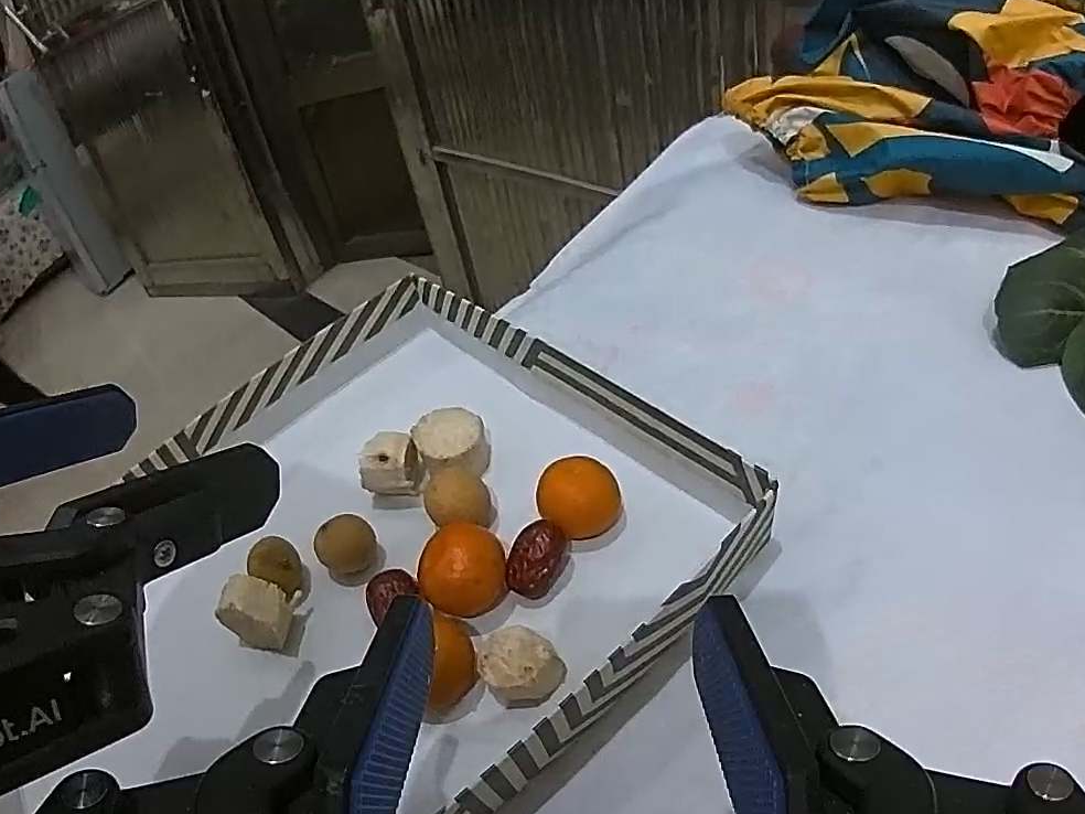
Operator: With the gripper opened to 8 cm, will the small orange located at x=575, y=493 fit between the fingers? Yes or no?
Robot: Yes
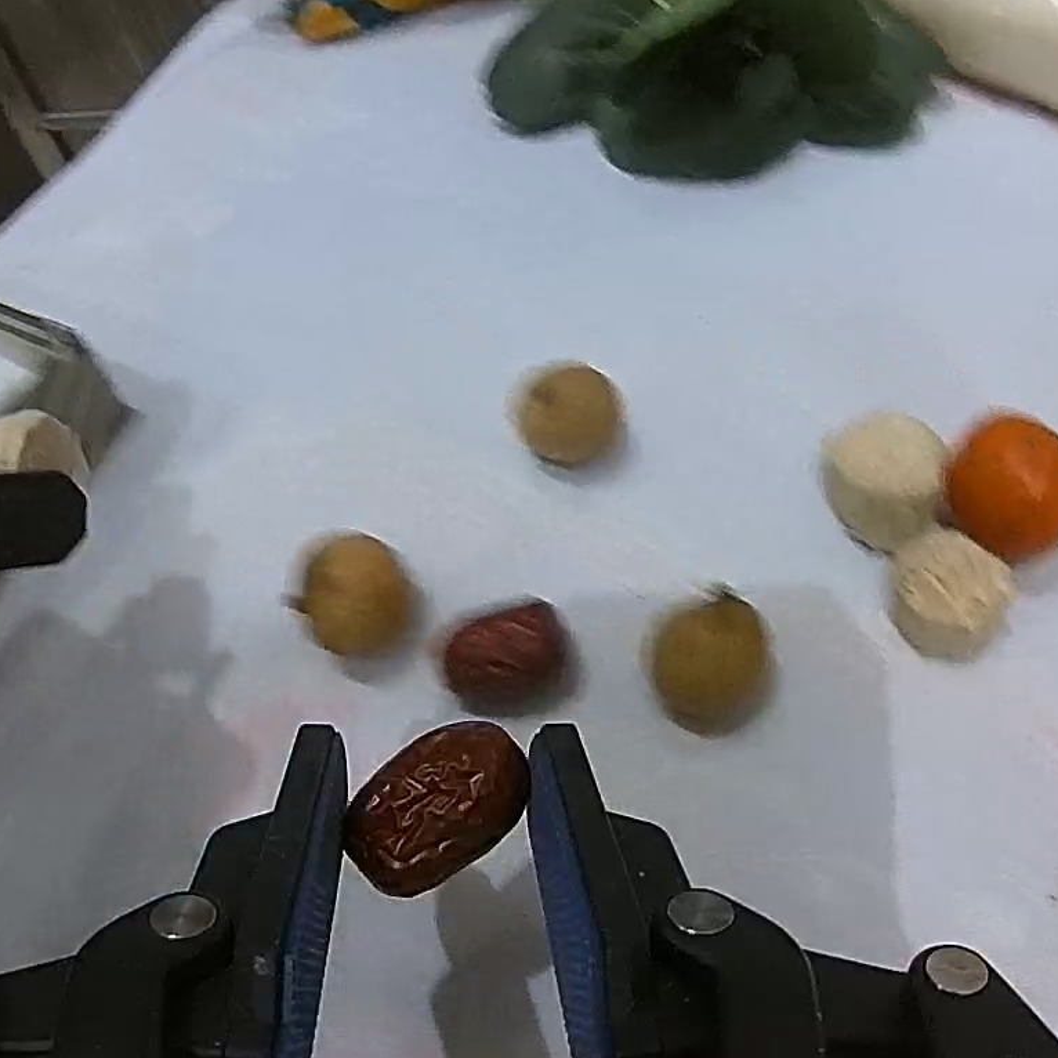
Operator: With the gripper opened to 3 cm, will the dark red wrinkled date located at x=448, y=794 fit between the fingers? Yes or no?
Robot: Yes
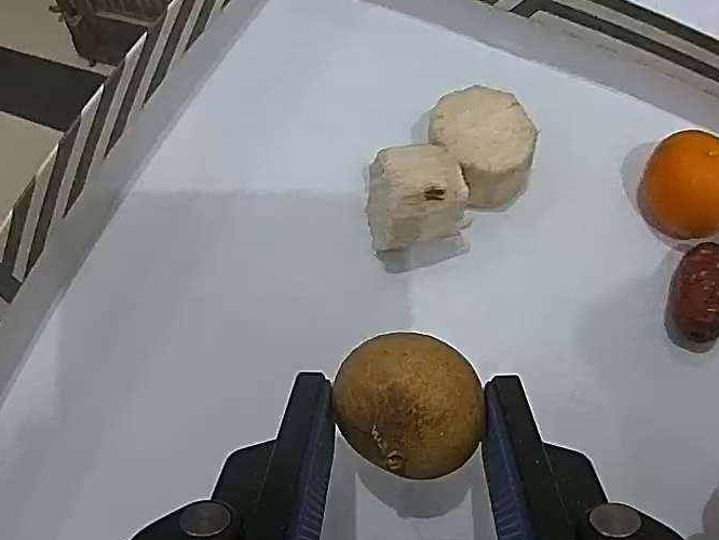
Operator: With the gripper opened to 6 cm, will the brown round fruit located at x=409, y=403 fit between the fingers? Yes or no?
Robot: Yes
